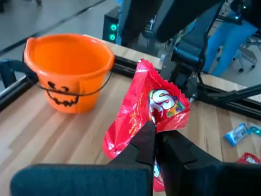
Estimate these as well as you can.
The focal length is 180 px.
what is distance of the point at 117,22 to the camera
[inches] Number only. 74.8
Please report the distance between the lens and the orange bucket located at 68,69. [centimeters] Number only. 45.5
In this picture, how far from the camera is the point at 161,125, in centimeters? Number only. 9.4
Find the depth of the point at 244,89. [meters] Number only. 0.487
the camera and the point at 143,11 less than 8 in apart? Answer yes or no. Yes
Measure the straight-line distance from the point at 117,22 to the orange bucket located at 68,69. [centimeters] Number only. 162.1
